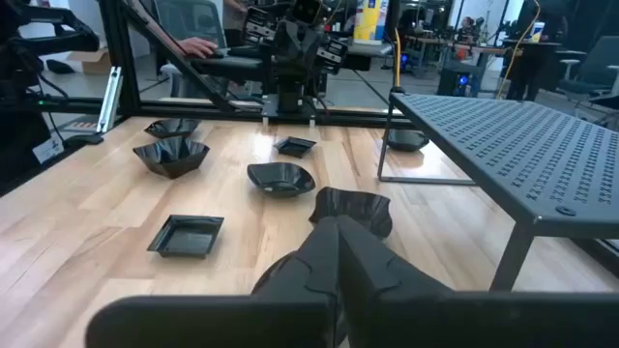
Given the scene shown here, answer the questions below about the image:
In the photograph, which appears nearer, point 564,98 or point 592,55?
point 592,55

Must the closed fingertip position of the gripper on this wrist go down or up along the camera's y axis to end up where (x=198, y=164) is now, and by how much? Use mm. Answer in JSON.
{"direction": "up", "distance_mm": 36}

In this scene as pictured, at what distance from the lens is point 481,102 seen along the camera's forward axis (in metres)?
0.449

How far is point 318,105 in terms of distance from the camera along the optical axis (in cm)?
79.3

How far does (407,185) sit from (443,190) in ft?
0.180

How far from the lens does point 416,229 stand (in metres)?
0.392

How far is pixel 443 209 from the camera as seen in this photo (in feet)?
1.438

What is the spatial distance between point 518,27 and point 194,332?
5154mm

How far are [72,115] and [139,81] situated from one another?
184mm

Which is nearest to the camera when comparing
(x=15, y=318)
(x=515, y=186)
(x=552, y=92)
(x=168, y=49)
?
(x=515, y=186)

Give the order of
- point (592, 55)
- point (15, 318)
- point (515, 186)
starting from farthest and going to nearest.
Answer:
point (592, 55) > point (15, 318) > point (515, 186)

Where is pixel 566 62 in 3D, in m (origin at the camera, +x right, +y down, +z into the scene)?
(3.239, -1.416, 3.868)

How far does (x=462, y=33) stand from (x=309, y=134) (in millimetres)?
5038

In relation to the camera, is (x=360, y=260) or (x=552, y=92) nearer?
(x=360, y=260)

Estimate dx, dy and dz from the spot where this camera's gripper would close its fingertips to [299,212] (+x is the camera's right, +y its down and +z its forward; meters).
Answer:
(-0.020, 0.029, 0.301)

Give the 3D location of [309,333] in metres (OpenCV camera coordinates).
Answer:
(0.000, 0.018, 0.035)

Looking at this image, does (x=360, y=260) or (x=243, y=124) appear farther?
(x=243, y=124)

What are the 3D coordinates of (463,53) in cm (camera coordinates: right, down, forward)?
(240.3, -187.0, 475.8)

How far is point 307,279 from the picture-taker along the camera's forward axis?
0.205 feet

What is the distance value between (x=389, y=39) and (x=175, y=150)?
1.111 m

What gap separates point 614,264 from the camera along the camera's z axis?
1.124 feet

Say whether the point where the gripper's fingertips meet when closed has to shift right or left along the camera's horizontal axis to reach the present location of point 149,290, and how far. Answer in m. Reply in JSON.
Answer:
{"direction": "left", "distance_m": 0.152}

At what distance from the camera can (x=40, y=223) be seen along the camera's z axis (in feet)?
1.164

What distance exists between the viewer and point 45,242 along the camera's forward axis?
0.328m

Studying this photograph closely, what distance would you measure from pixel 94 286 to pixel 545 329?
0.339 meters

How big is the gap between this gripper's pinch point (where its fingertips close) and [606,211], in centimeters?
18.5

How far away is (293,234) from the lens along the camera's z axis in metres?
0.368
